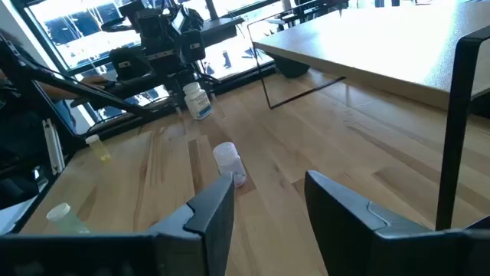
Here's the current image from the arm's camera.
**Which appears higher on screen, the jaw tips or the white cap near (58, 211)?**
the jaw tips

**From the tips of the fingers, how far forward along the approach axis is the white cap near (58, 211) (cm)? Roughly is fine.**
18

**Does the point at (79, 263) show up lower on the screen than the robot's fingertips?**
yes

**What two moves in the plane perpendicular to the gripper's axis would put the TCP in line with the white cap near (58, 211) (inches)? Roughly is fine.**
11 to the left, 6 down

